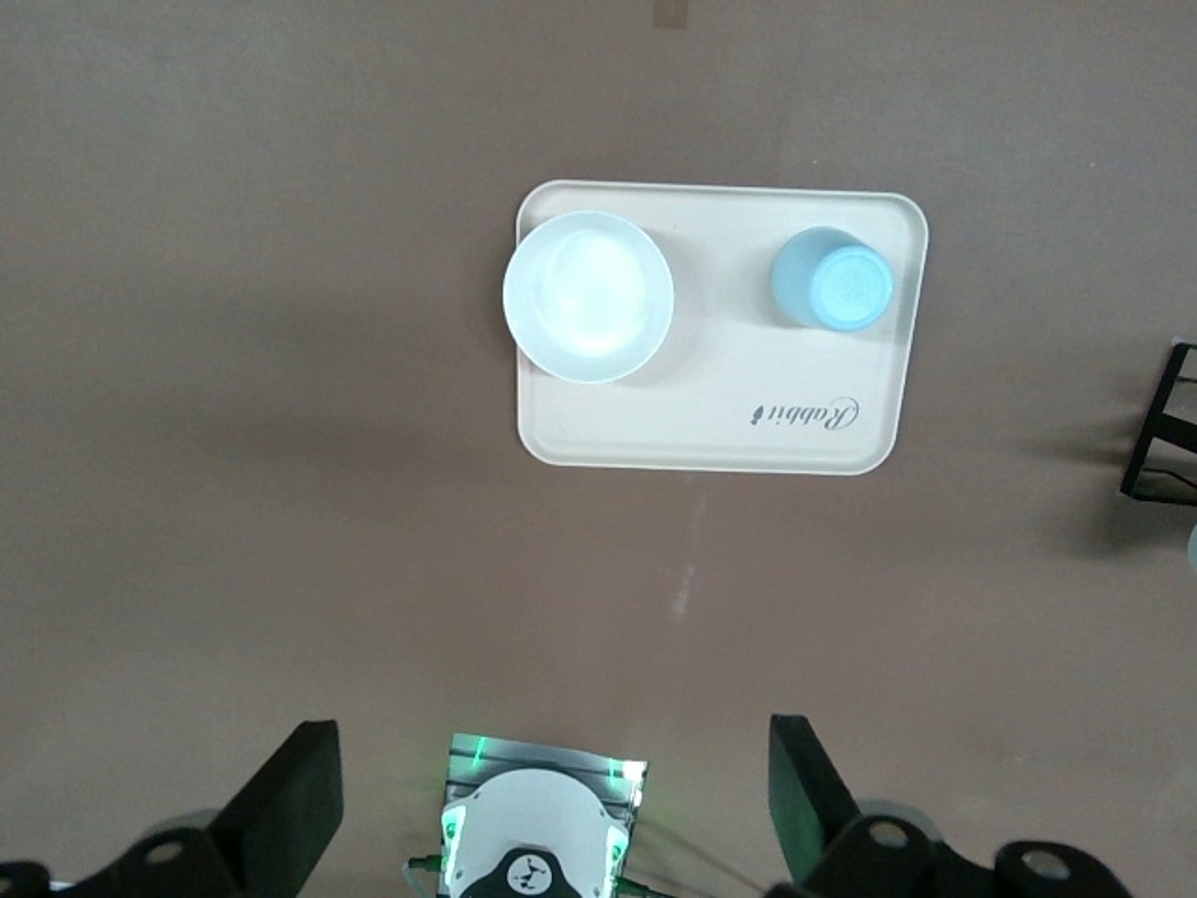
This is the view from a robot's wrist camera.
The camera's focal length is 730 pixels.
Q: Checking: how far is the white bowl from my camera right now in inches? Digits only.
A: 21.6
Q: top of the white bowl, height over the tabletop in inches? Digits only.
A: 2.0
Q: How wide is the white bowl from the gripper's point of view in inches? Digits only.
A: 4.7
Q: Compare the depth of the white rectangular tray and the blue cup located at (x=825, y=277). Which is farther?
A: white rectangular tray
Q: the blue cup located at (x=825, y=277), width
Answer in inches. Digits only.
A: 2.5
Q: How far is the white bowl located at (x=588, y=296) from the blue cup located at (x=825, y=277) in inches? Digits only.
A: 6.9
